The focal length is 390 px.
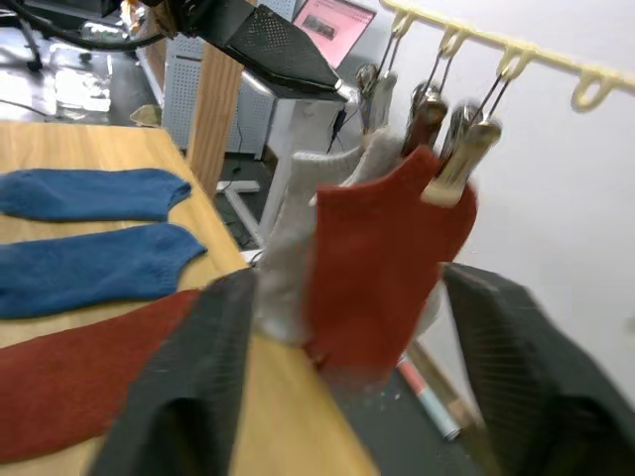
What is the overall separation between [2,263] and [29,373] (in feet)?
0.347

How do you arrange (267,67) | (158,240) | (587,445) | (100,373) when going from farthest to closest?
(158,240) → (100,373) → (267,67) → (587,445)

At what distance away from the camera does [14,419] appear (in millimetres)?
217

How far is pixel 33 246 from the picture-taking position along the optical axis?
0.313 meters

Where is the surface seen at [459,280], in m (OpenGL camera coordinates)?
(0.034, -0.011, -0.091)

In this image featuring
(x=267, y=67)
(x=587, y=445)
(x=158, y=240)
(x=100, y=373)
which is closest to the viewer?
(x=587, y=445)

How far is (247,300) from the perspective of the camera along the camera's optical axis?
0.276ft

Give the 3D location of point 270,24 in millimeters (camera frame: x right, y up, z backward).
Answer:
(-21, 92, -169)

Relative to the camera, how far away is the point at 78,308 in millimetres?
293

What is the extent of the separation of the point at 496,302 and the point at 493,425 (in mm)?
24

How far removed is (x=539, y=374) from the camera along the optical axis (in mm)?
62

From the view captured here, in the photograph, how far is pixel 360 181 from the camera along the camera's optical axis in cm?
23.8

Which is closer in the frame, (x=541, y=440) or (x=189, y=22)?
(x=541, y=440)

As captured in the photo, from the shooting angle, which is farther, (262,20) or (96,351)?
(96,351)

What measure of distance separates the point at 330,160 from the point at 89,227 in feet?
0.824

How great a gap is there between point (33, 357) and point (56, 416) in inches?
1.65

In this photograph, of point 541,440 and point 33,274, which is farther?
point 33,274

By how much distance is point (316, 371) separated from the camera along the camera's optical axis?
0.327 metres

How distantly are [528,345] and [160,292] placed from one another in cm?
31.2

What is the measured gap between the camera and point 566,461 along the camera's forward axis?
6.2 cm

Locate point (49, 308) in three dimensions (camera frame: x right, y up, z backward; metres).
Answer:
(-0.195, -0.055, -0.278)

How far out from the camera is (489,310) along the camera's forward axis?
0.077m

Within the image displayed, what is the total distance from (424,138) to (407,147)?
0.043 ft
